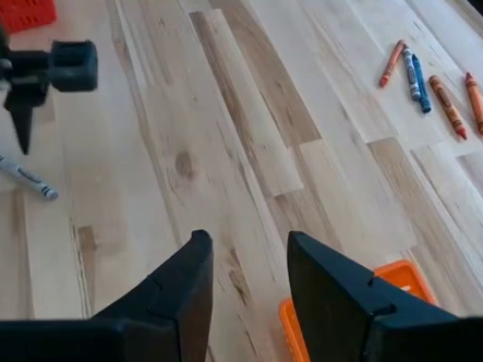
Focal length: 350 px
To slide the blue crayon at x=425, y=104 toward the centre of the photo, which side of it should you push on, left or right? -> right
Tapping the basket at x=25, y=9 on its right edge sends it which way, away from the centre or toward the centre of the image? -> away from the centre
